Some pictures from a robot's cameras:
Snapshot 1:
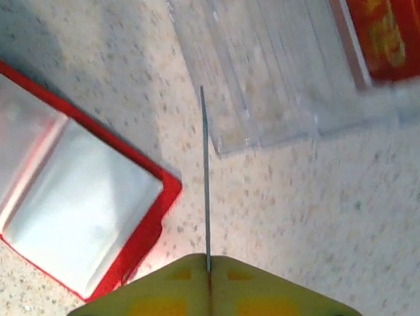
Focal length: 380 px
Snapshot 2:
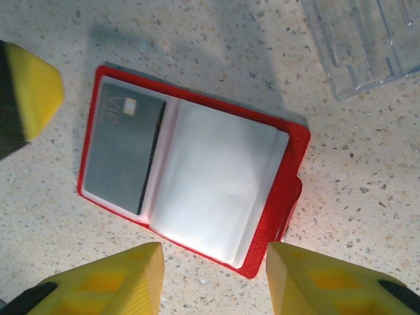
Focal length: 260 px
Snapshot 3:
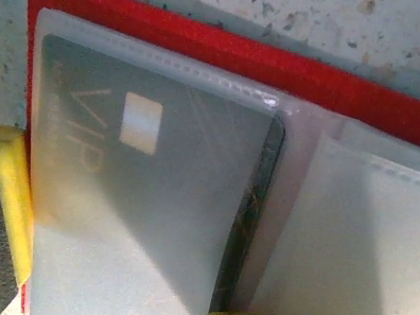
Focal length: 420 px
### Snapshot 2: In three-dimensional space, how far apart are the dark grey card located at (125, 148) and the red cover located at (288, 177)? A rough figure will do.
That's roughly 0.11 m.

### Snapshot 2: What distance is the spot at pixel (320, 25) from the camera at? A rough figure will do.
I'd estimate 0.14 m.

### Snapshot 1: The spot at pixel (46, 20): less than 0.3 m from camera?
yes

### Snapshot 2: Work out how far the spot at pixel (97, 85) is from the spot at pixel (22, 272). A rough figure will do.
That's roughly 0.21 m.

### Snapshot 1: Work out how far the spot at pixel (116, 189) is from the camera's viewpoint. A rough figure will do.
I'd say 0.24 m.

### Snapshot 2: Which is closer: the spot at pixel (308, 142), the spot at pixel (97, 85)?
Closer: the spot at pixel (308, 142)

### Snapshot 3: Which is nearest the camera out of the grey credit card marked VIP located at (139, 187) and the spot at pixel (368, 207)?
the spot at pixel (368, 207)

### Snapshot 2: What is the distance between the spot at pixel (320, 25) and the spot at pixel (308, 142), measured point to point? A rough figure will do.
They're about 0.07 m apart.

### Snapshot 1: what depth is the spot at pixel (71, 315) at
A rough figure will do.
It's 0.07 m away.

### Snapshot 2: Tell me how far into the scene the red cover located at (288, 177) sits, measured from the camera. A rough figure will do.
Around 0.15 m.

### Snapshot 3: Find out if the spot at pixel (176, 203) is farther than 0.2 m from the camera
no

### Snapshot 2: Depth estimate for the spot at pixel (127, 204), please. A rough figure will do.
I'd say 0.19 m.

